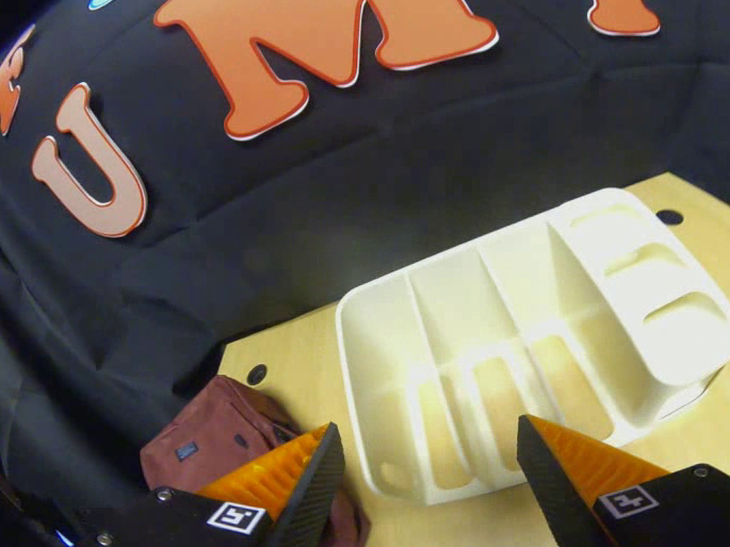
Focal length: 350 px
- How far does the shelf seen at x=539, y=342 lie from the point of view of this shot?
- Close to 38.8cm.
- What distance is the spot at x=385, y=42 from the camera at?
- That's 30.6cm.
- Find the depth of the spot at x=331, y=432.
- It's about 13.8cm away.
